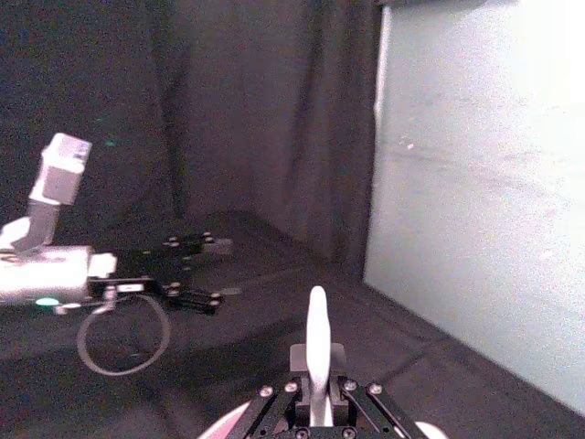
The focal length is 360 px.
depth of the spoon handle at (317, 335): 0.142 m.
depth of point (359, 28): 0.767 m.
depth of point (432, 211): 0.788 m.
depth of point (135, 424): 0.340 m.
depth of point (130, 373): 0.396 m.
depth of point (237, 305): 0.526 m.
